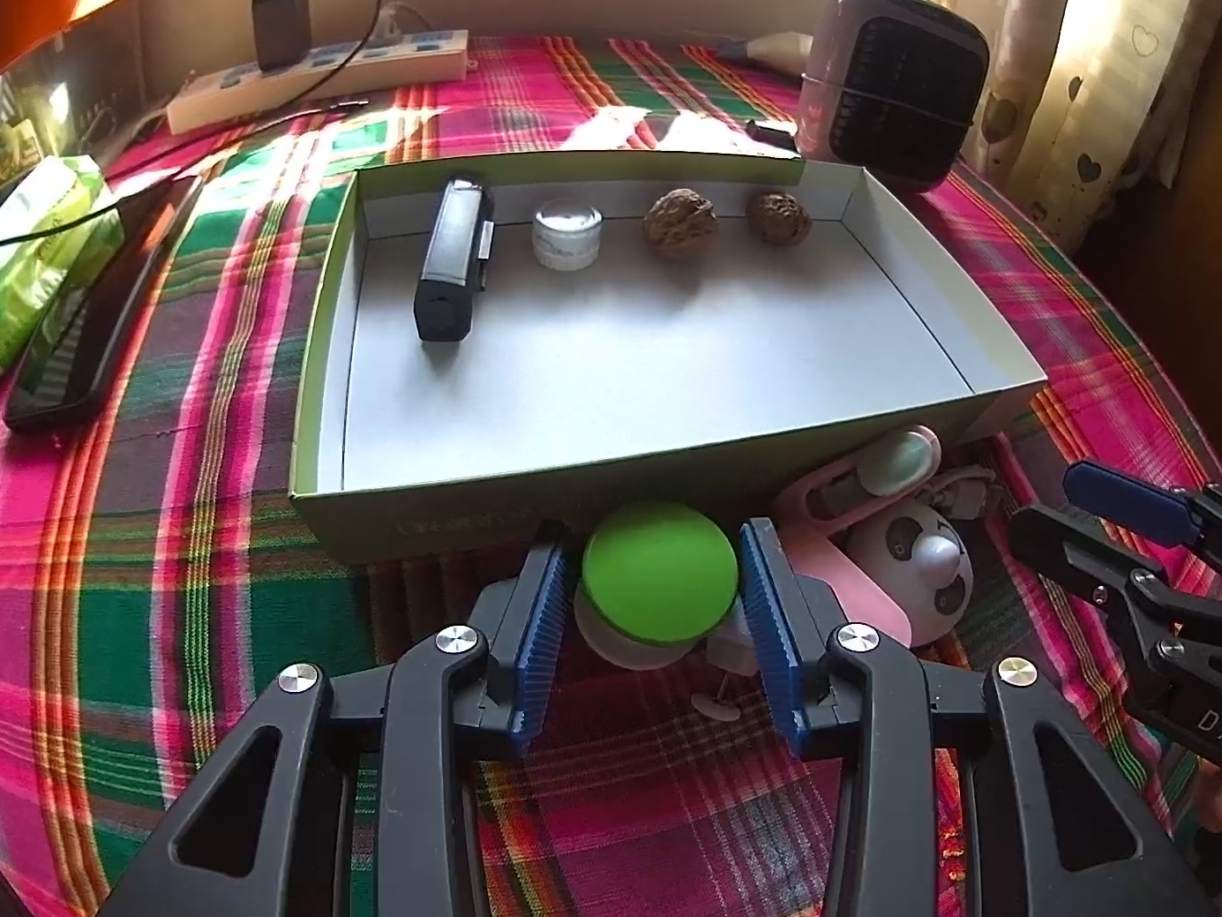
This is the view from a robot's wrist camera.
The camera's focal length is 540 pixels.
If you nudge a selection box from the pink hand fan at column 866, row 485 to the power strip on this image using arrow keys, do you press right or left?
left

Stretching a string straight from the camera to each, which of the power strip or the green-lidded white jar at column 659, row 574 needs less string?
the green-lidded white jar

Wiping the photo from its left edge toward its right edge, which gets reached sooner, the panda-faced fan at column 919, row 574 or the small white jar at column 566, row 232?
the small white jar

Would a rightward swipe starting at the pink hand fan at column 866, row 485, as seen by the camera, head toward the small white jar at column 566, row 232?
no

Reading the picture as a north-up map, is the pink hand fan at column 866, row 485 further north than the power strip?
no

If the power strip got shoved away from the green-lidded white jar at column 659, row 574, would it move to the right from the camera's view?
no

